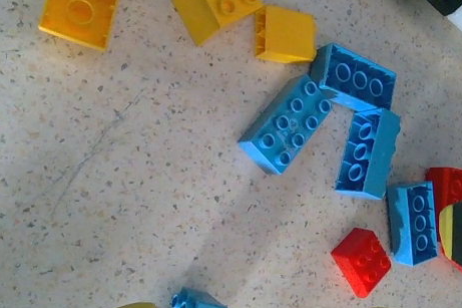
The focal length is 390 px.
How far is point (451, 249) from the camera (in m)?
0.245
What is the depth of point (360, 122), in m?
0.307
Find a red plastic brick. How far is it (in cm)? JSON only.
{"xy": [361, 258], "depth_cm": 28.5}
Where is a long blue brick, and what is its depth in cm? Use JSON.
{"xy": [283, 128], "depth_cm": 24.7}
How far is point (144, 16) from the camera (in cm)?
22.9
